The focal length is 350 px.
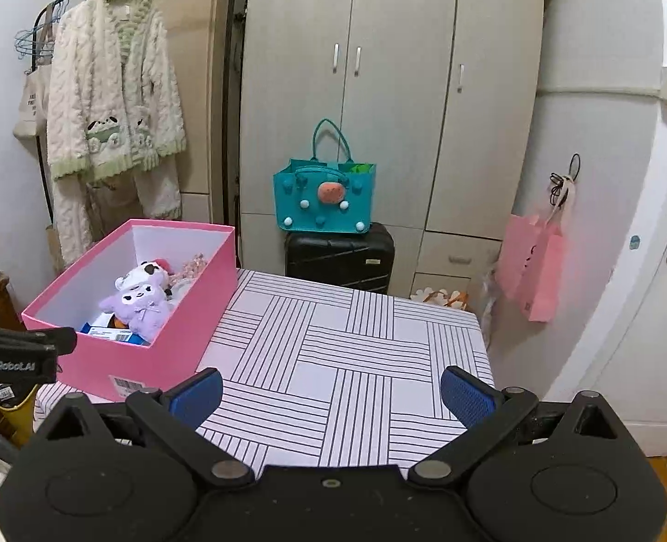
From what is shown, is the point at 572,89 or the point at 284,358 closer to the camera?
the point at 284,358

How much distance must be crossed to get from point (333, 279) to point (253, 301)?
1.922 ft

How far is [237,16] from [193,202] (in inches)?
31.78

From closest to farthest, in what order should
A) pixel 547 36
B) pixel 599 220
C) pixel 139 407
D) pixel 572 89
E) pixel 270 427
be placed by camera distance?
pixel 139 407 → pixel 270 427 → pixel 599 220 → pixel 572 89 → pixel 547 36

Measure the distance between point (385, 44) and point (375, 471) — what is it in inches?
46.30

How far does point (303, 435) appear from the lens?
0.328 m

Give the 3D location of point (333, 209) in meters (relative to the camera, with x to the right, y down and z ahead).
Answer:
(0.000, -0.184, 1.026)

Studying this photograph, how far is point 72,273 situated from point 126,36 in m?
0.890

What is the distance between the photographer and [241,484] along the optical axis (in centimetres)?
5.5

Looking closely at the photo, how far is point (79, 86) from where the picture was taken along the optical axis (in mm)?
654

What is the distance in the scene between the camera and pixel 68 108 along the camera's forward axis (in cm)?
64.9

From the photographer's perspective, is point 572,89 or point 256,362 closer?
point 256,362

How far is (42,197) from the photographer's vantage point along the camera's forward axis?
42.92 inches

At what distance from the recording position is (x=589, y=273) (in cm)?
68.2

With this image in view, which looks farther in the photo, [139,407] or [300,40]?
[300,40]

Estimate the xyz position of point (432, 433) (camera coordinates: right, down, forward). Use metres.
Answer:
(0.112, 0.180, 0.342)

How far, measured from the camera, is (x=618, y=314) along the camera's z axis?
2.061 ft

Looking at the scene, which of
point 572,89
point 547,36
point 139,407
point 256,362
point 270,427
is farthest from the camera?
point 547,36

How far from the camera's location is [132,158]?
3.053 feet

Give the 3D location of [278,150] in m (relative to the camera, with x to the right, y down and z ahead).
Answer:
(-0.187, -0.413, 1.114)

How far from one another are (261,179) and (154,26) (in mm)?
711

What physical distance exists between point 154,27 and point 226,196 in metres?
0.691

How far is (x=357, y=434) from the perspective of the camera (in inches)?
13.19
